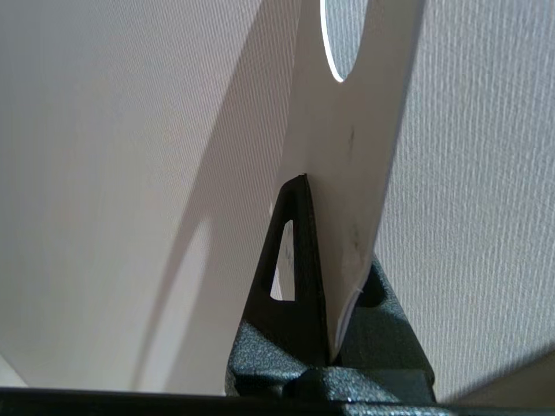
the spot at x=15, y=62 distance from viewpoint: 207 mm
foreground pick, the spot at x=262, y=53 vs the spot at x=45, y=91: the spot at x=262, y=53
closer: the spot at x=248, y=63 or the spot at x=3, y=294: the spot at x=248, y=63
